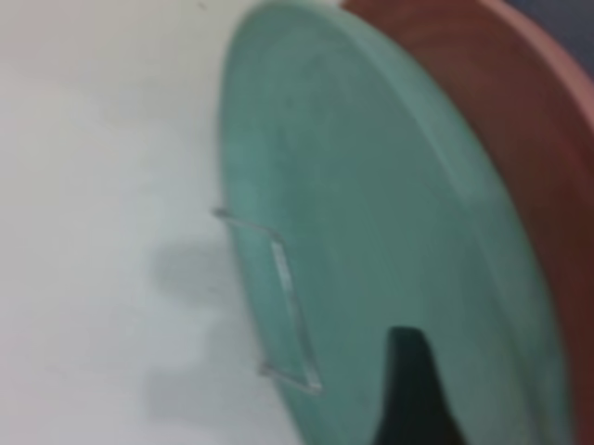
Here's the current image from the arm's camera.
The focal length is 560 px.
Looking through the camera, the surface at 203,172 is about 0.303 m away.
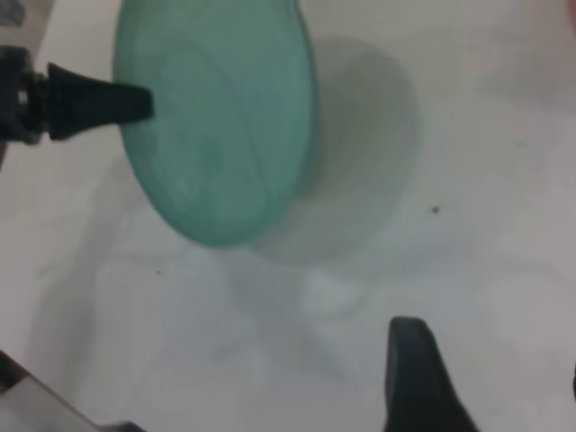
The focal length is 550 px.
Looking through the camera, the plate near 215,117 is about 0.390 m away.
